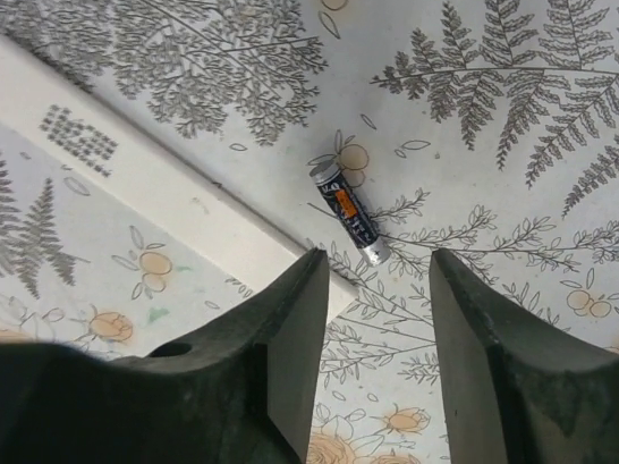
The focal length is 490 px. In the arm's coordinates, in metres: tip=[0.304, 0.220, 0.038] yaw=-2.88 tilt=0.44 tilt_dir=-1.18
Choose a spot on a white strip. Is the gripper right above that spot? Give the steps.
White strip: pixel (140, 183)
Spot straight below the gripper: (385, 207)
Gap right in the picture ~ -0.088 m
Gap up in the picture ~ 0.010 m
Picture right, in the arm's axes = (cos(yaw), sin(yaw)) = (cos(-2.88), sin(-2.88)) = (-0.966, -0.259)
Picture up, in the arm's axes = (-sin(yaw), cos(yaw)) = (0.259, -0.966)
Move = gap right * picture right + gap up * picture up = -0.088 * (-0.966, -0.259) + 0.010 * (0.259, -0.966) = (0.088, 0.013) m
Target = tip + move = (0.304, 0.220) + (0.088, 0.013) = (0.392, 0.233) m
Length of the move = sqrt(0.088**2 + 0.013**2) = 0.089 m
Lined up (within 0.02 m)? 0.089 >= 0.02, so no
